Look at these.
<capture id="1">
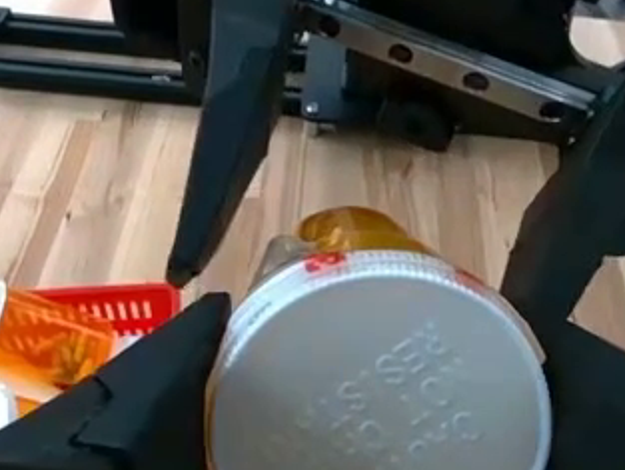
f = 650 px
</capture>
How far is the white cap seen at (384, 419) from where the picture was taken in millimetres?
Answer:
about 83 millimeters
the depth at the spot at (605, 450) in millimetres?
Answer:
about 75 millimeters
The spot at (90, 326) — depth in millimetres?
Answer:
about 361 millimeters
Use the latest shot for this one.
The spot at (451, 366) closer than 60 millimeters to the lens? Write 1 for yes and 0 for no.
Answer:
0
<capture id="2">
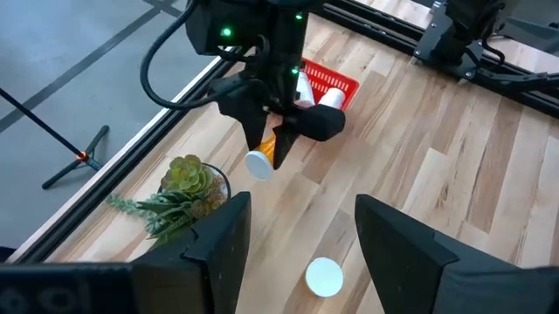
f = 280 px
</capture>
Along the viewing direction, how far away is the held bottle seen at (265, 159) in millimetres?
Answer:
about 382 millimeters
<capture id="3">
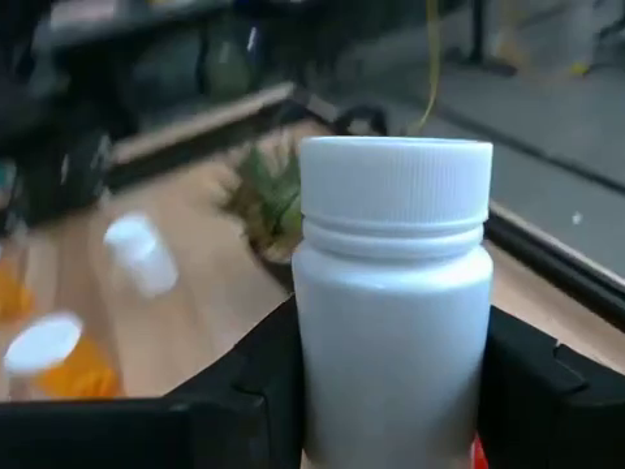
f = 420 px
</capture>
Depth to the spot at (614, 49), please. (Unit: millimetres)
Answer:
about 2622 millimeters
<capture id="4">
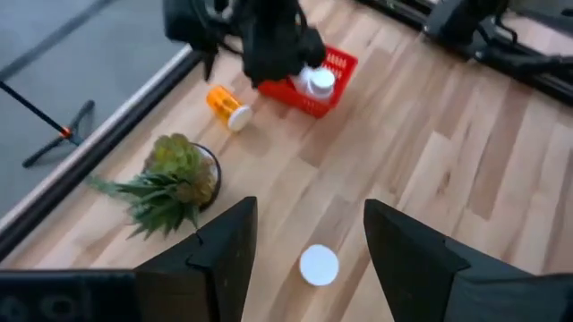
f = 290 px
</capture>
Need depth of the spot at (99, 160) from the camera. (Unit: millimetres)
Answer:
about 424 millimeters
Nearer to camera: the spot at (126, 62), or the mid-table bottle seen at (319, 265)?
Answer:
the mid-table bottle seen at (319, 265)
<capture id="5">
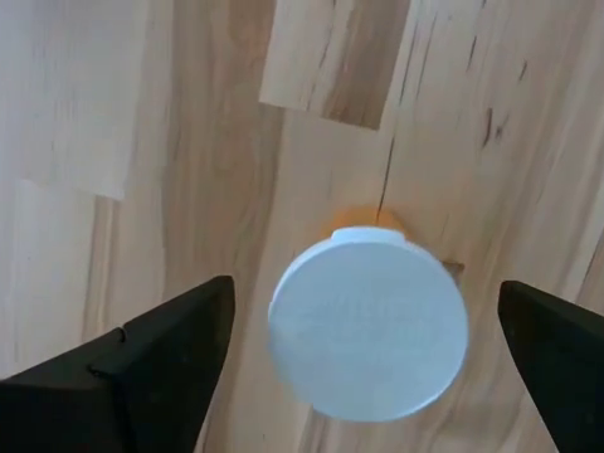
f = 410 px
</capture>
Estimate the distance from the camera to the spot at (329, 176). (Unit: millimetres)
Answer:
about 148 millimeters
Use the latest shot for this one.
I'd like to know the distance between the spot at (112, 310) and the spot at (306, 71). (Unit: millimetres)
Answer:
about 121 millimeters
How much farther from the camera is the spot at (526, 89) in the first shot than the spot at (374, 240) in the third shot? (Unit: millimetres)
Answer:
90 millimeters
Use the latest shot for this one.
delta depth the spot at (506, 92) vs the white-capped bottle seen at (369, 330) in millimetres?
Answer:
about 44 millimeters
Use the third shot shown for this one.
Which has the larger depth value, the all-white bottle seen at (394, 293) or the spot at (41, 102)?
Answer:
the spot at (41, 102)
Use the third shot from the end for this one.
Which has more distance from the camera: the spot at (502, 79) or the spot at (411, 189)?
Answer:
the spot at (502, 79)
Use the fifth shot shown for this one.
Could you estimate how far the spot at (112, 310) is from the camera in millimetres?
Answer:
about 171 millimeters
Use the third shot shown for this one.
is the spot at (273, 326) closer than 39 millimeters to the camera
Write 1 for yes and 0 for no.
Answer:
0
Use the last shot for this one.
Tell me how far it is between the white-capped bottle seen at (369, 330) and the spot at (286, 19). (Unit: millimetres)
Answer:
about 108 millimeters
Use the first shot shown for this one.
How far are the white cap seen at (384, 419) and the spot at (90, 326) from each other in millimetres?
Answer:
about 310 millimeters
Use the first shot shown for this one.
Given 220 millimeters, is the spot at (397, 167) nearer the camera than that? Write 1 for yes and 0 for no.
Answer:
0
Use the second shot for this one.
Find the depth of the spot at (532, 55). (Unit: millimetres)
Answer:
about 628 millimeters
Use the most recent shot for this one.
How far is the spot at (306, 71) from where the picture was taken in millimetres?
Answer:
about 142 millimeters
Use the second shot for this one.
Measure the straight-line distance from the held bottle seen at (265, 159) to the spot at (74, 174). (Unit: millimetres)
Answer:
about 1380 millimeters
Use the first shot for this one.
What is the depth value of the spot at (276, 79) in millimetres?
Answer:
about 147 millimeters
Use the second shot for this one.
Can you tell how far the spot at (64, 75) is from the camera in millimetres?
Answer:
about 1628 millimeters
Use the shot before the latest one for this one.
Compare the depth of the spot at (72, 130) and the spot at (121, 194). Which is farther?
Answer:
the spot at (72, 130)
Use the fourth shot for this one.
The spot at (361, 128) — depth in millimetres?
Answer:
about 486 millimeters
